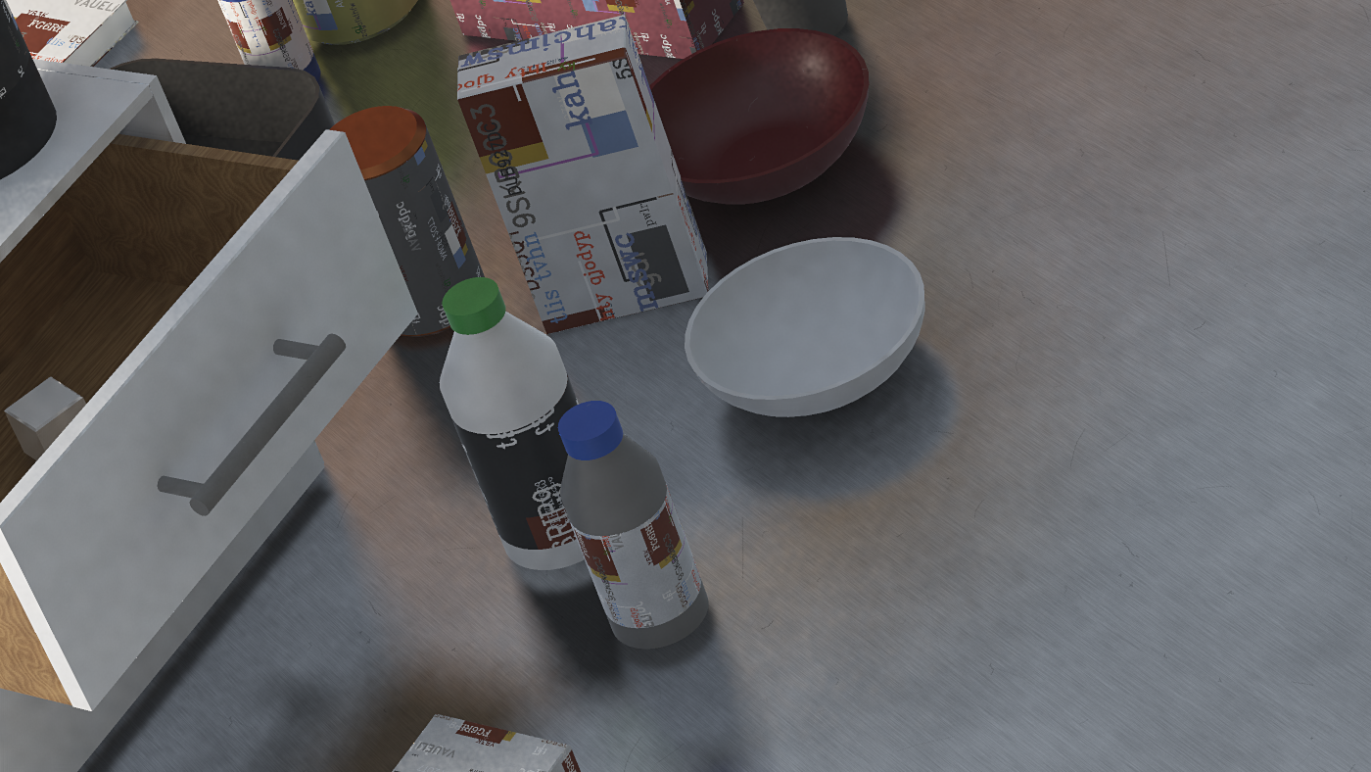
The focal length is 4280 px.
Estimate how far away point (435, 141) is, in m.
2.589
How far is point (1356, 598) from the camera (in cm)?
207.5
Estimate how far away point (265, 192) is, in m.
2.195
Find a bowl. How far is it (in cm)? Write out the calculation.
Pixel: (807, 326)
Opposite edges: (692, 366), (923, 289)
Apparent size = √((923 − 692)² + (366 − 289)²) = 243 px
Real size ≈ 13.1 cm
Distance = focal length × real size ÷ apparent size = 4280 × 13.1 ÷ 243 = 230.7 cm
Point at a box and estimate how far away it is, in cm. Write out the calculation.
Pixel: (583, 174)
Opposite edges: (498, 205), (669, 146)
Apparent size = √((669 − 498)² + (205 − 146)²) = 181 px
Real size ≈ 10.0 cm
Distance = focal length × real size ÷ apparent size = 4280 × 10.0 ÷ 181 = 236.5 cm
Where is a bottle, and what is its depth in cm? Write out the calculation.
Pixel: (510, 421)
Opposite edges: (462, 445), (576, 399)
Apparent size = √((576 − 462)² + (445 − 399)²) = 123 px
Real size ≈ 6.3 cm
Distance = focal length × real size ÷ apparent size = 4280 × 6.3 ÷ 123 = 219.2 cm
